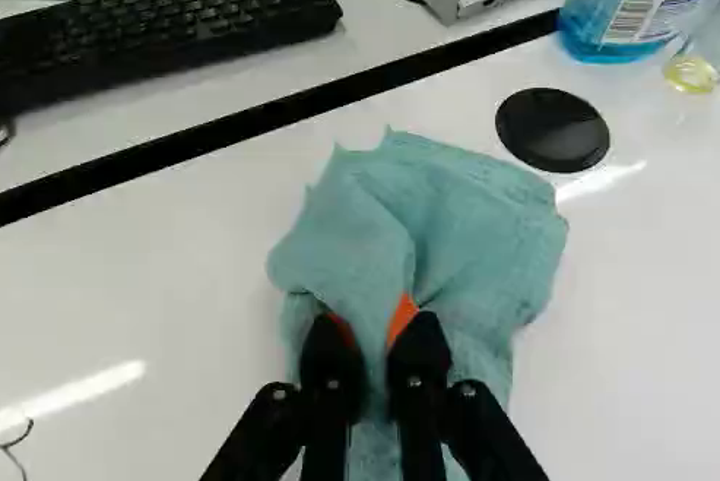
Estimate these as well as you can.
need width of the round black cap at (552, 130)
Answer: 9.1 centimeters
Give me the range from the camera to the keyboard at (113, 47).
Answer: 28.1 centimeters
